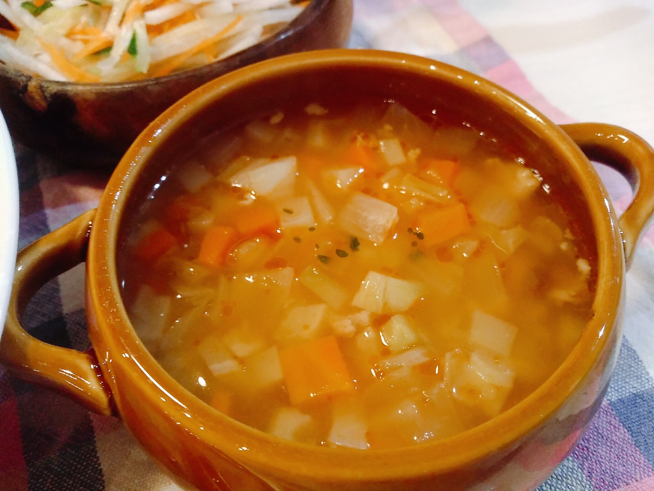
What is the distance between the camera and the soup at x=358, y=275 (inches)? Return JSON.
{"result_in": 8.7}
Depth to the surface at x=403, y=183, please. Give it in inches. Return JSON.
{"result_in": 9.4}
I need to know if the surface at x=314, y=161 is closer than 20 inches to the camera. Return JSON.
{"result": true}
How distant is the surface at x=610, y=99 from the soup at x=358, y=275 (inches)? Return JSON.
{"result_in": 5.6}
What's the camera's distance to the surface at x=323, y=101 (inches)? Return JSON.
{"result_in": 9.6}
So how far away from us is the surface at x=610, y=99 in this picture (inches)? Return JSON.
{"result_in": 12.3}
